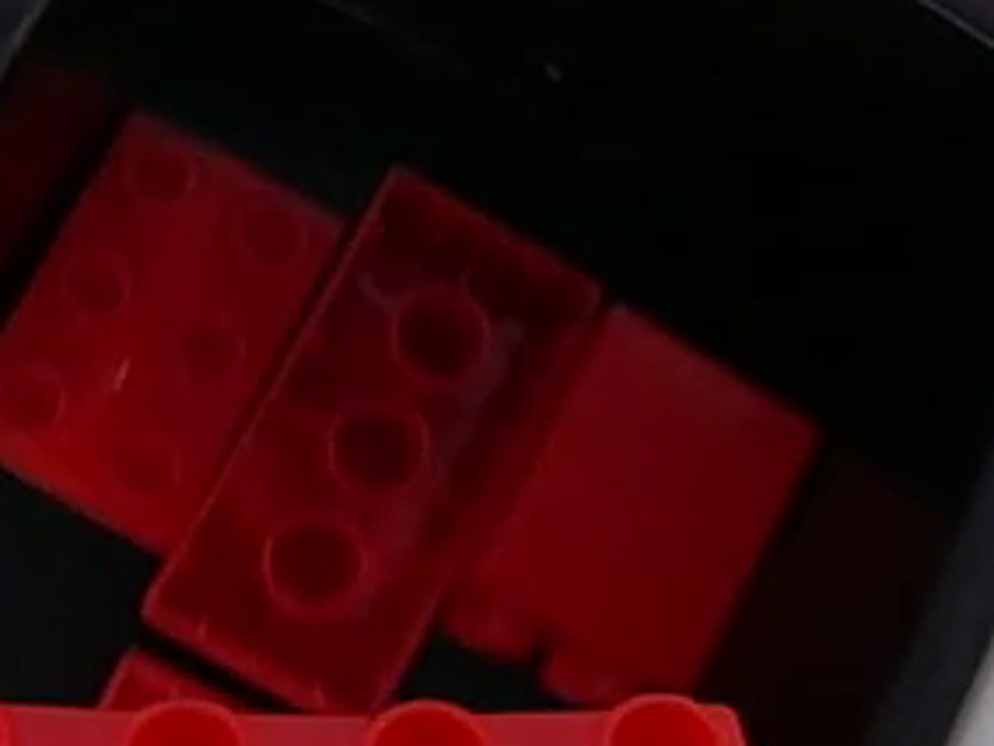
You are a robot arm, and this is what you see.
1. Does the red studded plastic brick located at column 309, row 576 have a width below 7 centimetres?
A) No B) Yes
B
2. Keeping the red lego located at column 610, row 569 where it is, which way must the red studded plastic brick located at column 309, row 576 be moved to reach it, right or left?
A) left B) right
B
